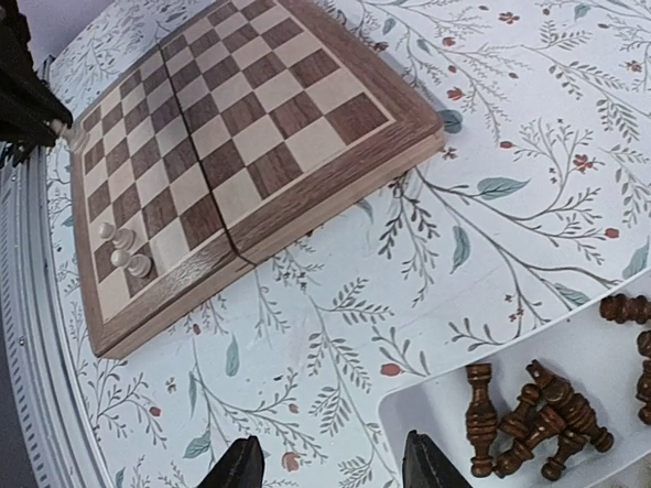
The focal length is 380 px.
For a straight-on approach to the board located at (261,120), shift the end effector 4.4 centimetres left and 7.1 centimetres up.
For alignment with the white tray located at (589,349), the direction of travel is right.
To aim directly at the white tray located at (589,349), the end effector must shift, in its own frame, down.
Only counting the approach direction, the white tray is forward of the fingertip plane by 6.2 centimetres.
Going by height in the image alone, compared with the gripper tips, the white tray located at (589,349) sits higher.
